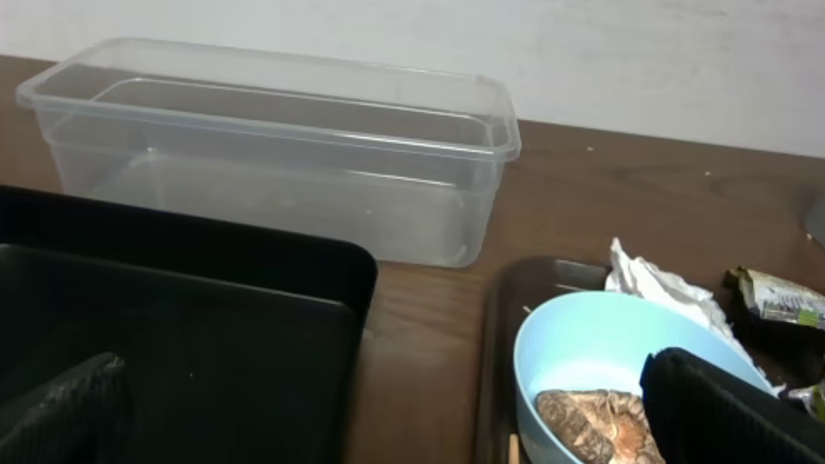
Am I to the right of the small bowl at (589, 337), meaning I should slide left? True or false?
False.
How much further along its pointing direction must the tool tip go to reach the level of the small bowl? I need it in cm. Use a full sentence.
The along-axis distance from the fingertips to the small bowl works out to 16 cm.
